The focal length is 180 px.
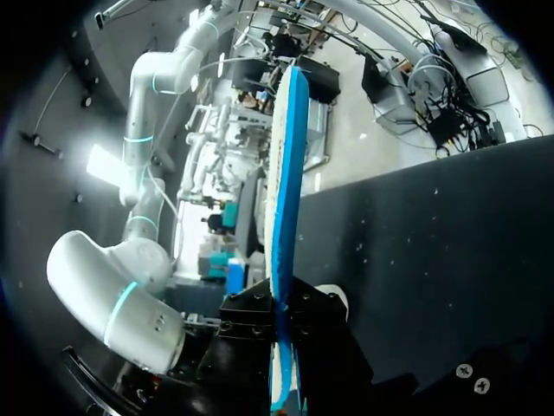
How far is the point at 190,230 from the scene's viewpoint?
4748 mm

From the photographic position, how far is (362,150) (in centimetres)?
131.7

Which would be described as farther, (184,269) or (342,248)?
(184,269)

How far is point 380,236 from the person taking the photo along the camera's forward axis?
0.22 meters

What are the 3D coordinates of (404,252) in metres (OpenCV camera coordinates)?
(0.144, 0.046, 0.178)

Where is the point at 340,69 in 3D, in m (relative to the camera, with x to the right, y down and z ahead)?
(0.736, -1.811, 1.702)

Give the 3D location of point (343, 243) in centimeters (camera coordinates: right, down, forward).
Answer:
(10.4, 5.1, 29.7)

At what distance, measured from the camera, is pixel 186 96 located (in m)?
3.65

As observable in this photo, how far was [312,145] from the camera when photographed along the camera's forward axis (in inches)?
80.57

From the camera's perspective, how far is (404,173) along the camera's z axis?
192mm

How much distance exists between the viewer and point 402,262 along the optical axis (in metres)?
0.18

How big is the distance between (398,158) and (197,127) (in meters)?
4.97

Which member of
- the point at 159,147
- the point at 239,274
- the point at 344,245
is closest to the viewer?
the point at 344,245

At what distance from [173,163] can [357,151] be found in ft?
14.96

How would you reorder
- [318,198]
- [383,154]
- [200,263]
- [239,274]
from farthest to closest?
[200,263], [239,274], [383,154], [318,198]

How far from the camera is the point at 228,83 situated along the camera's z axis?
459.0cm

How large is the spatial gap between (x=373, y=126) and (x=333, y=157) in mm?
582

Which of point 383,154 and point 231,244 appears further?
point 231,244

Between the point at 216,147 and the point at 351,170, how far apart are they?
4.614 ft

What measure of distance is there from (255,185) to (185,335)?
127.4 centimetres

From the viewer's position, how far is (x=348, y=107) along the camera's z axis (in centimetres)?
154.2

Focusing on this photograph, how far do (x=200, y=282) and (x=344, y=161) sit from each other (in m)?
1.85

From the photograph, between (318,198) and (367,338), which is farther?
(318,198)
